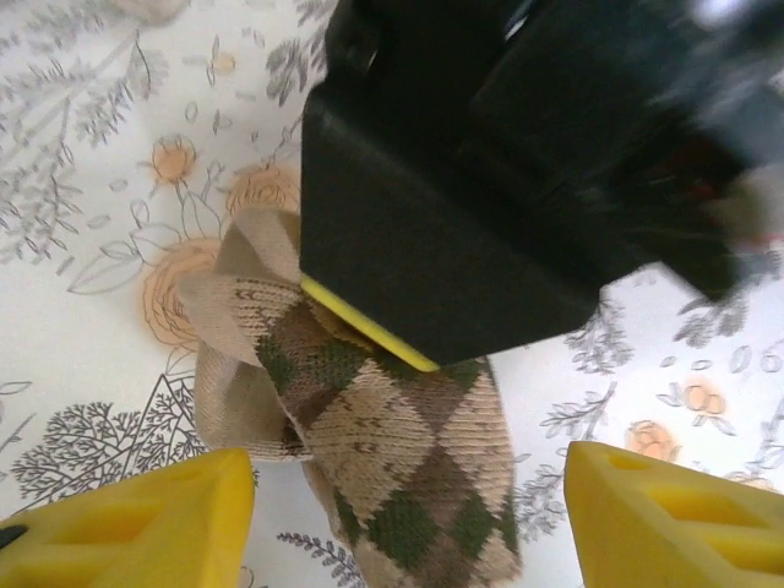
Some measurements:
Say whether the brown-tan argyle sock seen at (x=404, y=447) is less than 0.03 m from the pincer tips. yes
